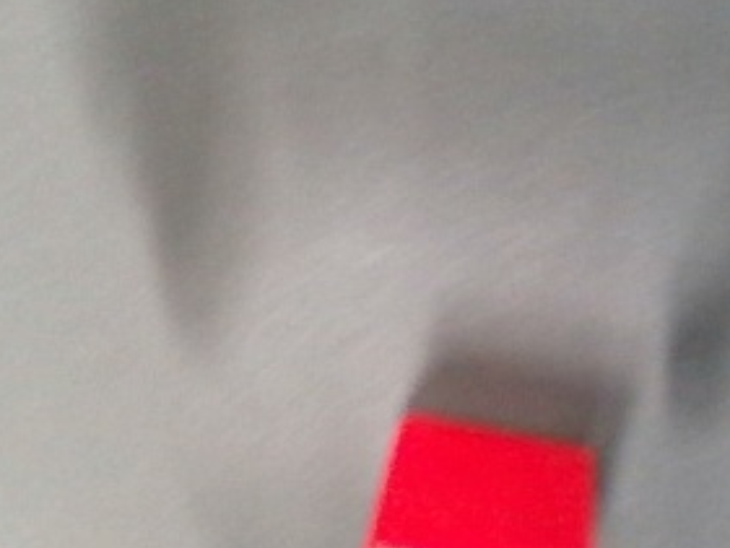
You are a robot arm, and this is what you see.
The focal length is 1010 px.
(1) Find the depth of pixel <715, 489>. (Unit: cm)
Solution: Approximately 17.9cm.
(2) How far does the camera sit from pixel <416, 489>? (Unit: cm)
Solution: It's roughly 16.5cm from the lens.
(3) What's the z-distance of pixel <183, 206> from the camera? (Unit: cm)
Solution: Looks like 17.2cm.
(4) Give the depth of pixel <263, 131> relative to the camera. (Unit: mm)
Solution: About 163mm.
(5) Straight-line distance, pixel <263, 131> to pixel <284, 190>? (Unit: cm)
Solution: Roughly 1.1cm.
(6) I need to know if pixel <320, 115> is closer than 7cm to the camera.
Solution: Nope
